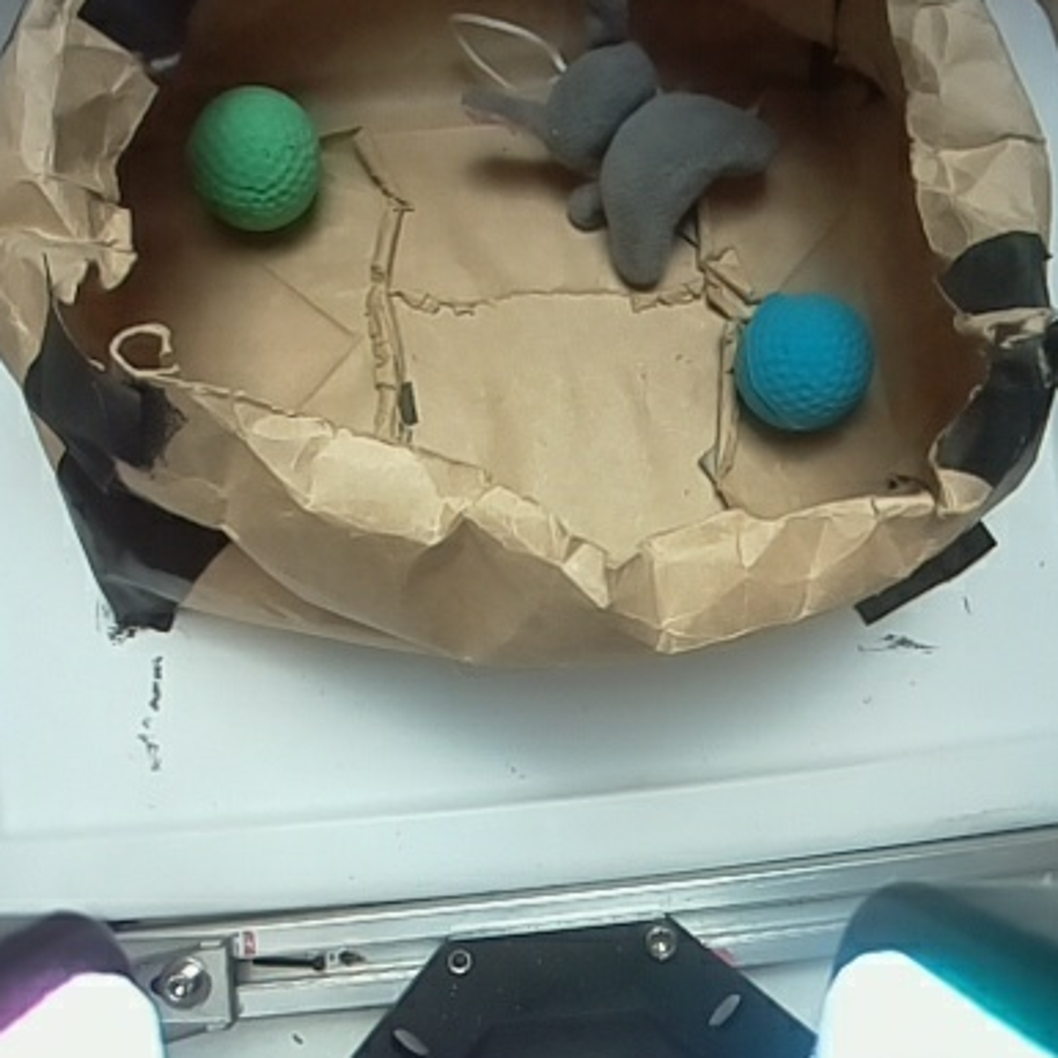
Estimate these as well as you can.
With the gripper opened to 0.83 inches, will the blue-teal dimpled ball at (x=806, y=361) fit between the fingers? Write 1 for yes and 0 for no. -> 0
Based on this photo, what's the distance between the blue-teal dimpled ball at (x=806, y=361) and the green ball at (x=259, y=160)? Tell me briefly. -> Roughly 6.8 inches.
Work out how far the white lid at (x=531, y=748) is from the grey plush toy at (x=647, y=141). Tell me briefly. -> Looks like 7.3 inches.
